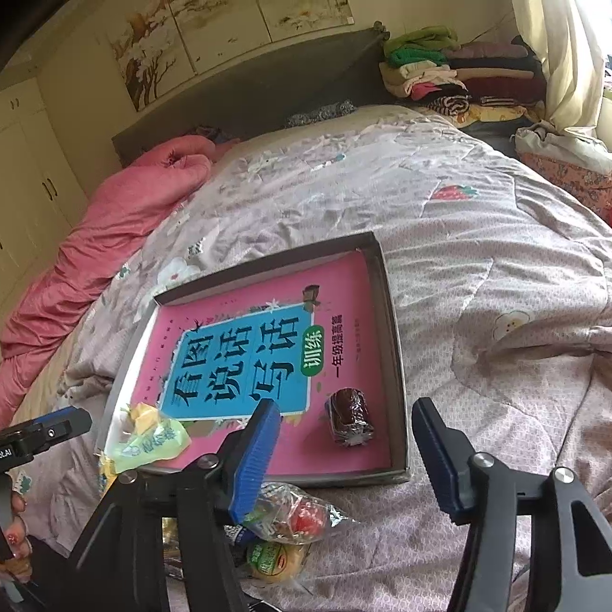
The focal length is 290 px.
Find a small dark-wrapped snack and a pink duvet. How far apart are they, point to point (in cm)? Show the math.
Small dark-wrapped snack: pixel (352, 428), depth ≈ 16.2 cm
Pink duvet: pixel (130, 205), depth ≈ 57.1 cm
Gap in the image plane ≈ 72.1 cm
Depth gap = 57.1 - 16.2 = 40.9 cm
Straight-line distance = √(gap in the image plane² + depth gap²) = √(72.1² + 40.9²) = 82.9 cm
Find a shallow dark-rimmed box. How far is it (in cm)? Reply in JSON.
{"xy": [344, 260], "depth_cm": 29.2}
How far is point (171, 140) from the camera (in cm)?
88.0
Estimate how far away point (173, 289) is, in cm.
32.5
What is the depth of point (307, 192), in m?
0.51
